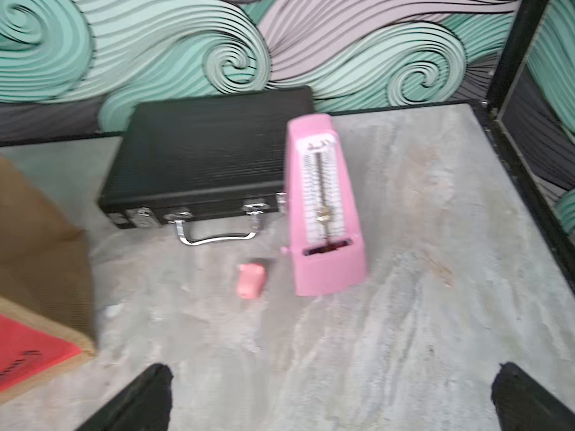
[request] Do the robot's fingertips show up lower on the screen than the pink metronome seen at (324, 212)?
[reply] Yes.
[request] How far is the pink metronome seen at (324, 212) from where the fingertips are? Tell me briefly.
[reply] My estimate: 25.1 centimeters.
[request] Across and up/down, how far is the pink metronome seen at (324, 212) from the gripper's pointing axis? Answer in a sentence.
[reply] The gripper should go 0.3 centimeters to the left and 7.8 centimeters down.
